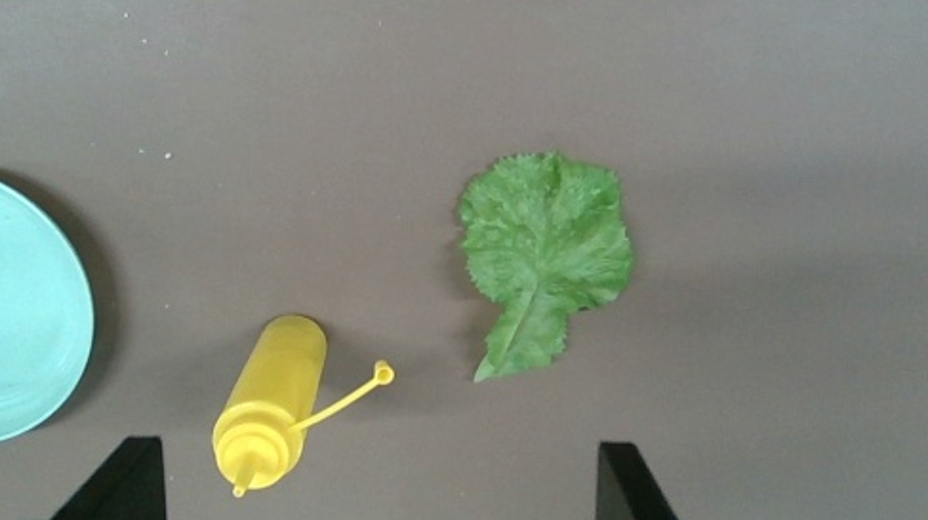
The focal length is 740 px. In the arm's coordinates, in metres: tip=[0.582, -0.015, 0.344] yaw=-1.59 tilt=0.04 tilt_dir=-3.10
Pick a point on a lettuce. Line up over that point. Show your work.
Lettuce: pixel (547, 237)
Where the gripper would land: (415, 197)
Error right in the image ~ 0.090 m
Error up in the image ~ -0.026 m
Image right, in the arm's axes = (cos(yaw), sin(yaw)) = (cos(-1.59), sin(-1.59)) = (-0.019, -1.000)
Image up, in the arm's axes = (-sin(yaw), cos(yaw)) = (1.000, -0.019)
Move = error right * image right + error up * image up = 0.090 * (-0.019, -1.000) + (-0.026) * (1.000, -0.019) = (-0.028, -0.090) m
Target = tip + move = (0.582, -0.015) + (-0.028, -0.090) = (0.554, -0.105) m
Distance to move = sqrt((-0.028)**2 + (-0.090)**2) = 0.094 m
Lined up to begin with (within 0.02 m)? 0.094 >= 0.02, so no
